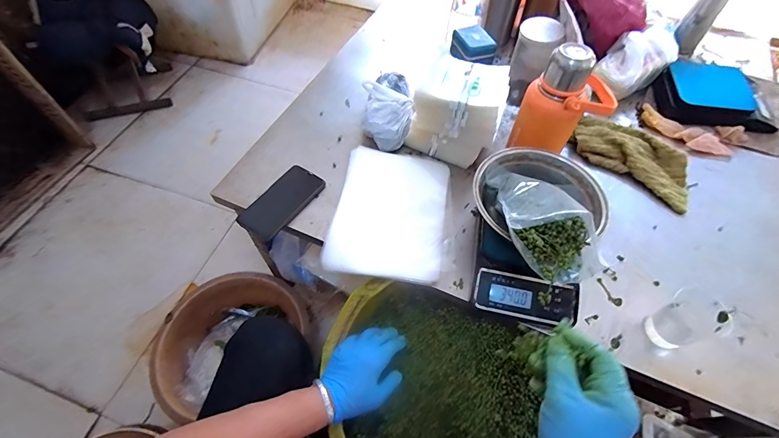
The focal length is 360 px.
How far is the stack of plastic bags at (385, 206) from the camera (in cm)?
61.0
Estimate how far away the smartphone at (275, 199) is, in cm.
63.0
